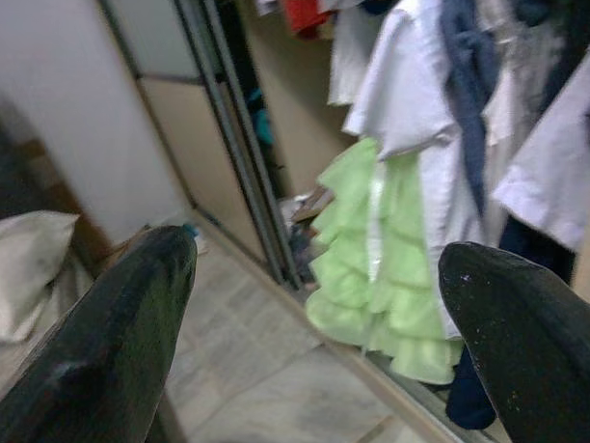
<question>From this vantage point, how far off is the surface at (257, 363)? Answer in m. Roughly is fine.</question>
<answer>around 1.08 m</answer>
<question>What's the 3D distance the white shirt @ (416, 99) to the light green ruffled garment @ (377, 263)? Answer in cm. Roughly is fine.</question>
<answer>around 30 cm</answer>
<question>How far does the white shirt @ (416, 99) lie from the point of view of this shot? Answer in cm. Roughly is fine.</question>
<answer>around 49 cm</answer>
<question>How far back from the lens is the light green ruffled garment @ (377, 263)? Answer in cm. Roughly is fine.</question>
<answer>around 69 cm</answer>
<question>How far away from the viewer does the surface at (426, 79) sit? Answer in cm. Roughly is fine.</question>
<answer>around 48 cm</answer>
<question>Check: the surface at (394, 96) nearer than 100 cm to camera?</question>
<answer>yes</answer>
